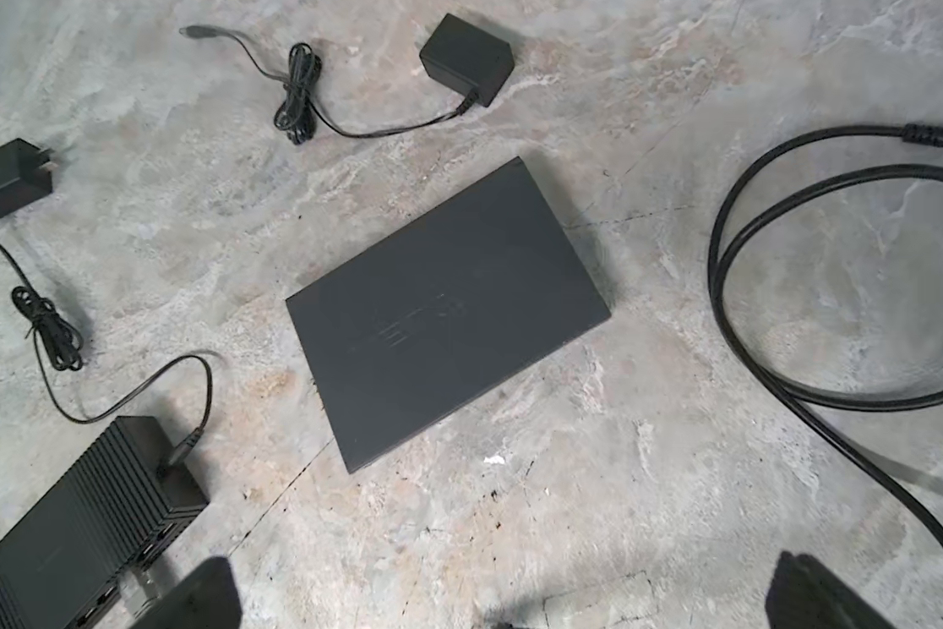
> Picture-wise, does getting the ribbed switch at (73, 554) to the power lead at (143, 391) require moving it down or up?
up
> Need to move the gripper away from the power lead at (143, 391) — which way sideways should it go?
right
> In the camera view, which horizontal direction from the ribbed switch at (73, 554) is the gripper in?
right
